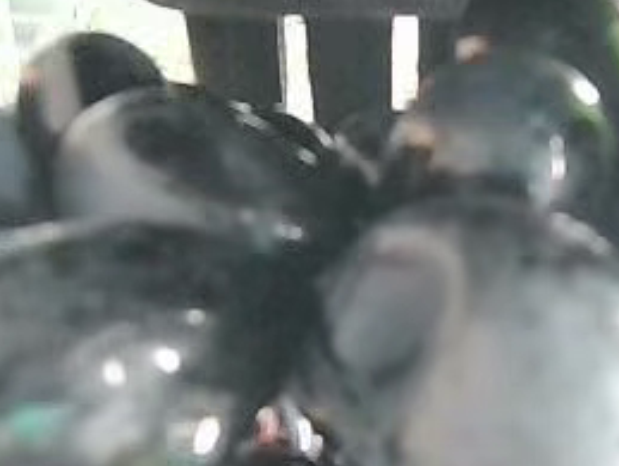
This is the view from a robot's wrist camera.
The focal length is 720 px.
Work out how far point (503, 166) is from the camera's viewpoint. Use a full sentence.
In camera coordinates, point (503, 166) has a depth of 64 millimetres.

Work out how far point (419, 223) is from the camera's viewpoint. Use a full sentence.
In camera coordinates, point (419, 223) has a depth of 61 millimetres.

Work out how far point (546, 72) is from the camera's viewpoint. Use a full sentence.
In camera coordinates, point (546, 72) has a depth of 67 millimetres.

